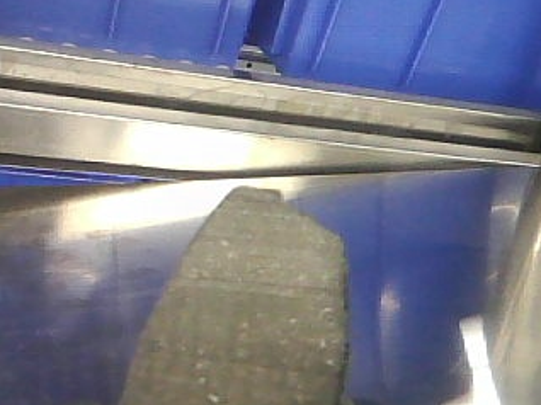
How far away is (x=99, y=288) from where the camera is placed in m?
0.535

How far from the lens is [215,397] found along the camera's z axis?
0.118 m

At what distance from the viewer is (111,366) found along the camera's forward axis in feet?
1.546

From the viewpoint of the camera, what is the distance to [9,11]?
0.708 metres

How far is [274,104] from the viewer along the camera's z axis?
73.0 cm

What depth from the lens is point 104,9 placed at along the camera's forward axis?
73.2 centimetres

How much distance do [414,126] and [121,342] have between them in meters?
0.406

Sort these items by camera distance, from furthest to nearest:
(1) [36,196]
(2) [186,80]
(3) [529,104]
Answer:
(3) [529,104], (2) [186,80], (1) [36,196]

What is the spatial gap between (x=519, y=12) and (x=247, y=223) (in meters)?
0.733

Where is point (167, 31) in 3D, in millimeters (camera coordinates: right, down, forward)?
(-93, -154, 761)

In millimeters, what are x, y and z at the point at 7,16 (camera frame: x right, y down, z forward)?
(-222, -157, 709)

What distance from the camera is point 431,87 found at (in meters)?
0.836

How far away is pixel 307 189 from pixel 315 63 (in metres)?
0.148

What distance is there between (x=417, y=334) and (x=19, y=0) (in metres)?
0.428

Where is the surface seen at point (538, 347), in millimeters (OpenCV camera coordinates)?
(172, 94, 549)

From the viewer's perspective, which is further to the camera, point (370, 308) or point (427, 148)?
point (427, 148)

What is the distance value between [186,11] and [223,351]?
2.182 ft

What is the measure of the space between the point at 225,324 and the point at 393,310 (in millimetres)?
445

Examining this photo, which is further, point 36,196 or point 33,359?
point 36,196

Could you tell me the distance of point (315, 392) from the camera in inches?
4.72

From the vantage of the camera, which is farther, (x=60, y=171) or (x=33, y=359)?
(x=60, y=171)

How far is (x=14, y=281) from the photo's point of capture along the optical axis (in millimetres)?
528

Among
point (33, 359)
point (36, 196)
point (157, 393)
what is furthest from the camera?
point (36, 196)
